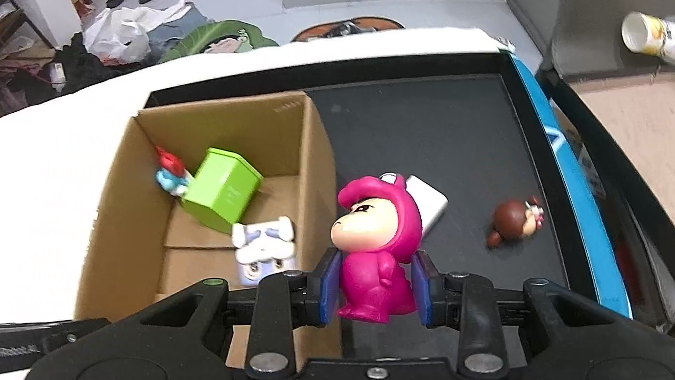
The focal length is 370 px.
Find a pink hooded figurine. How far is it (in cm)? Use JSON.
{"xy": [377, 246], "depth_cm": 13.5}
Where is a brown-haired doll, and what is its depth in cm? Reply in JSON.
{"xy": [514, 221], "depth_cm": 26.6}
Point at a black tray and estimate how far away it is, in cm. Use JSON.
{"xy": [445, 140], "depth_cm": 34.6}
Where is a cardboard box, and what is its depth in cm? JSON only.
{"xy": [127, 199], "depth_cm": 23.3}
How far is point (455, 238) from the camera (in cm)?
29.4
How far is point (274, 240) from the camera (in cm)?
24.1
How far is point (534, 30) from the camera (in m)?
1.22
